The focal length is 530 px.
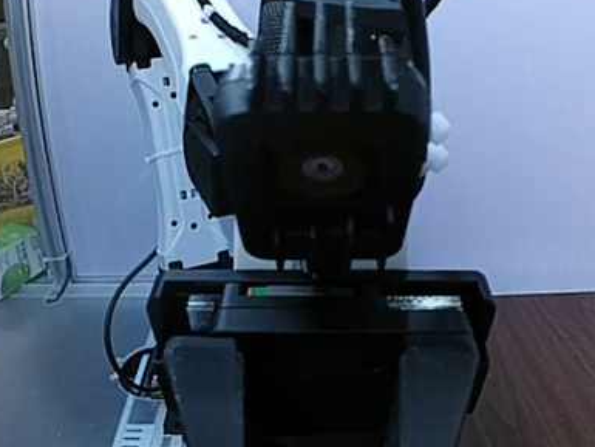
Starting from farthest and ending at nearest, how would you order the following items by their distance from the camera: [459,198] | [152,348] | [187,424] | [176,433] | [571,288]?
1. [571,288]
2. [459,198]
3. [152,348]
4. [176,433]
5. [187,424]

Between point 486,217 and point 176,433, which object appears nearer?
point 176,433

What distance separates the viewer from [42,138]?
649 millimetres

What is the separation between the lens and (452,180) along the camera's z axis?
27.56 inches

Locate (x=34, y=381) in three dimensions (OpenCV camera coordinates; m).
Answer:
(-0.307, 0.177, 0.538)

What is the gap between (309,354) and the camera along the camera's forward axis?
0.453 ft

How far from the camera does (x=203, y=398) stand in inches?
4.87

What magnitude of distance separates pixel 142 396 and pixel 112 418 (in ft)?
0.140

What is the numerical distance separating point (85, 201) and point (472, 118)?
54.1cm

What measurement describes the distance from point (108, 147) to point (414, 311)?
2.023ft

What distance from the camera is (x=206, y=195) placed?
26.0cm

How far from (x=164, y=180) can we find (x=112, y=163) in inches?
10.32

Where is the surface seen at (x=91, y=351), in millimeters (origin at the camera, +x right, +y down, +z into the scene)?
(-252, 153, 594)

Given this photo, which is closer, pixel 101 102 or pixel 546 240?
pixel 101 102

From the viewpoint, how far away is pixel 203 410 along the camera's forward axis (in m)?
0.121

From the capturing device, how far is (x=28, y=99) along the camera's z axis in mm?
622

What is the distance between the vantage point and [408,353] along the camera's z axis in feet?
0.418

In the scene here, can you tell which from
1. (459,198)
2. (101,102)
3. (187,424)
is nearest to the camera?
(187,424)

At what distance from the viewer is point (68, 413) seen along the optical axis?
49.5cm

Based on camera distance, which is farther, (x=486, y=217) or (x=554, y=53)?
(x=486, y=217)

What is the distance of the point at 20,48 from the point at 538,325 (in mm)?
770

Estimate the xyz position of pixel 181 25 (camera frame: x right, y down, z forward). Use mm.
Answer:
(-73, -126, 312)

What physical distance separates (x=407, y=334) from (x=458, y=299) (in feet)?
0.085
